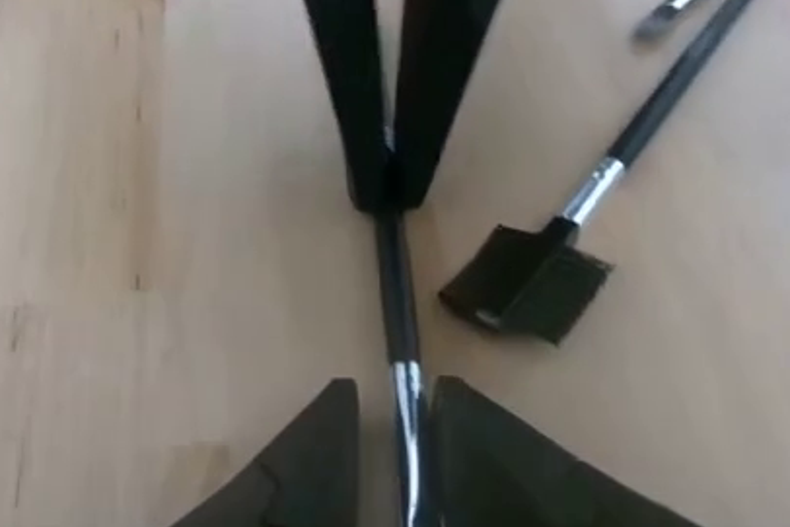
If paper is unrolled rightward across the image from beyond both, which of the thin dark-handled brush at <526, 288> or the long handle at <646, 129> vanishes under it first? the thin dark-handled brush
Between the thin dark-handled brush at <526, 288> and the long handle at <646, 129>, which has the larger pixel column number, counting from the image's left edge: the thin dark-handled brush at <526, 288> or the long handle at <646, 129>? the long handle
